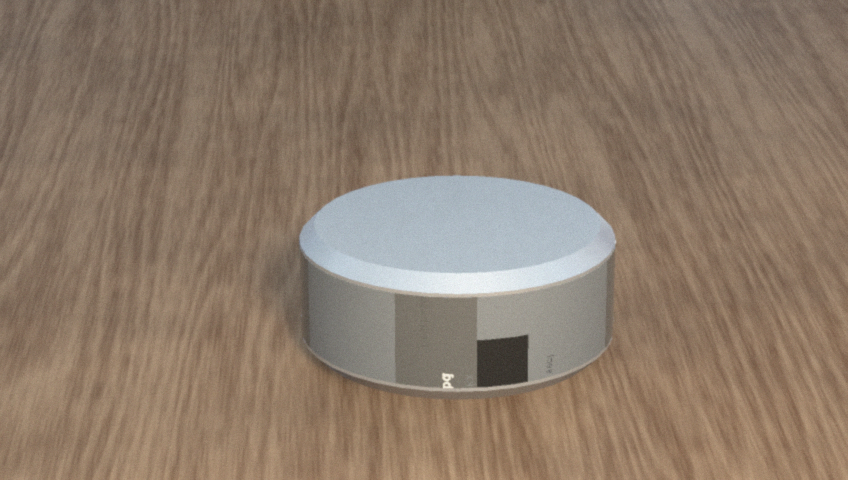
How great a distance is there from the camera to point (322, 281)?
0.612 meters

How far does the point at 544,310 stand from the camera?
60.1 cm

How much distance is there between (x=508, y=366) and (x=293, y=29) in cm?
37.4

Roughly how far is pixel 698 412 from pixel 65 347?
173 millimetres

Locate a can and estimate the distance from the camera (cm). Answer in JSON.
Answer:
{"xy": [457, 286], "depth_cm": 59.4}

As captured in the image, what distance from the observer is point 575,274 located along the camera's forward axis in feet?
1.984

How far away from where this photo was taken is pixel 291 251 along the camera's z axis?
71.0cm

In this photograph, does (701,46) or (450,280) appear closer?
(450,280)

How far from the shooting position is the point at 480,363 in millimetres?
600

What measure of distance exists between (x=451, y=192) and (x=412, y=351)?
69mm

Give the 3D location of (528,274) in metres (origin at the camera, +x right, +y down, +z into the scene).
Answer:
(0.027, 0.009, 0.598)

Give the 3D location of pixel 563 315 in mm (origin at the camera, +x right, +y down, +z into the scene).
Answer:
(36, 19, 605)

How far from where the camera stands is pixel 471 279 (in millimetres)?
595

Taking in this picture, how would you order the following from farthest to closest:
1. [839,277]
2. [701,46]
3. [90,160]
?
[701,46] → [90,160] → [839,277]

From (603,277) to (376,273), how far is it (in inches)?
2.43

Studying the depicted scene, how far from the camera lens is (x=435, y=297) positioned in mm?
594

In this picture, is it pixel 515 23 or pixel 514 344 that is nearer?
pixel 514 344

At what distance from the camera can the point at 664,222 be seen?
0.733 meters
